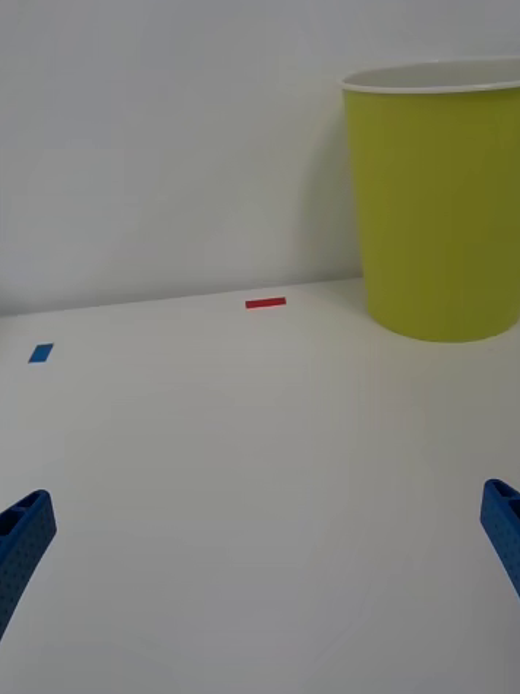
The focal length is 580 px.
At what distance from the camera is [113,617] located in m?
0.314

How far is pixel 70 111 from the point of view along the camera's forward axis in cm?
58.5

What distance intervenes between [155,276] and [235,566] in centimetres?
41.9

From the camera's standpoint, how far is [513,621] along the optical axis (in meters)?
0.291

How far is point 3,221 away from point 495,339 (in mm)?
537

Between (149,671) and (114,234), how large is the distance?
1.578 ft

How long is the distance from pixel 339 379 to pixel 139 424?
0.577ft

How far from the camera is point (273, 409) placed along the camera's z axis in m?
0.477

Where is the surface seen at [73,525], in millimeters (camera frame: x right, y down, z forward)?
(-122, 117, 380)

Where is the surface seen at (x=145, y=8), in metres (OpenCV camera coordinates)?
(-0.109, -0.323, 0.540)

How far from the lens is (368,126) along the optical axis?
0.463 m

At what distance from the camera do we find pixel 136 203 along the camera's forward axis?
0.637 metres

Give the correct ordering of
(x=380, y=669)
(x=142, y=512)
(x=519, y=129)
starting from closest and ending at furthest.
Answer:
(x=380, y=669) → (x=142, y=512) → (x=519, y=129)

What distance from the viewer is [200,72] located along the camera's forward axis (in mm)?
570

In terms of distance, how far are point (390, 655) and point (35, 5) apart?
0.603 meters

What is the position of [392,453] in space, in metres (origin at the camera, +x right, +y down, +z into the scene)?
(0.096, 0.077, 0.414)

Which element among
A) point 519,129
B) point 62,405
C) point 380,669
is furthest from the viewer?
point 62,405

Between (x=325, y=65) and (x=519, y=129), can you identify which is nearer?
(x=519, y=129)

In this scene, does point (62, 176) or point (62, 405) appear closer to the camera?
point (62, 405)

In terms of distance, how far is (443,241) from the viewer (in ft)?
1.585

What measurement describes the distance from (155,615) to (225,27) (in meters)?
0.515

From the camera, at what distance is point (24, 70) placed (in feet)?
1.850
